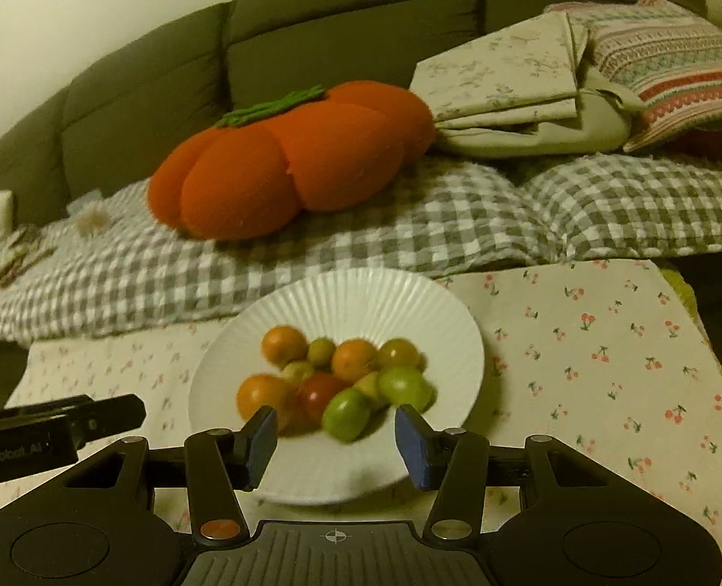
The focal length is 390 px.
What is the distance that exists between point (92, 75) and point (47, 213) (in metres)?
0.446

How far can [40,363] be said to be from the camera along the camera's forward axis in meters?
0.418

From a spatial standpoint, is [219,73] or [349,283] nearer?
[349,283]

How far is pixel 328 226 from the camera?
41.0cm

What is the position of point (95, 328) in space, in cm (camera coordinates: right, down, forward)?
(-34.3, 4.1, 42.7)

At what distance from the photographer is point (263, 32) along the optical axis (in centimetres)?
74.9

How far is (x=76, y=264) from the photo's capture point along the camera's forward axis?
0.485m

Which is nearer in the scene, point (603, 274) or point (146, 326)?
point (603, 274)

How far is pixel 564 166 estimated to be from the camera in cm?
43.6

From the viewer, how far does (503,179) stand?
462 millimetres

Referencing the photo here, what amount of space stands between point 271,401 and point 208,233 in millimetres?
219

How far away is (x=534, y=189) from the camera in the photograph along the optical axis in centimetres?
47.1

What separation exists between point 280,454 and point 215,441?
161 mm

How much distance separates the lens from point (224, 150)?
0.378m

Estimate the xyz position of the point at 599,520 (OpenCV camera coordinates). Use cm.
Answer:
(4.3, 3.9, 5.1)

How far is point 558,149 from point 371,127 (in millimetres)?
251

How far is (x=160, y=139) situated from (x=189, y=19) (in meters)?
0.356

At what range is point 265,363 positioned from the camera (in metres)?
0.310

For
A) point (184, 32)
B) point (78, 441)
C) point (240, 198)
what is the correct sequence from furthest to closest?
point (184, 32) → point (240, 198) → point (78, 441)

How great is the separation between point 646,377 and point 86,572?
313mm

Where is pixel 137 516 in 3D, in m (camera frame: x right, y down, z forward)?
(-0.038, 0.038, 0.051)

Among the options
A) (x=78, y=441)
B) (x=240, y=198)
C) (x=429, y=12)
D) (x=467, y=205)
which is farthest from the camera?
(x=429, y=12)

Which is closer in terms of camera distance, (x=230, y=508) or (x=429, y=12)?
(x=230, y=508)
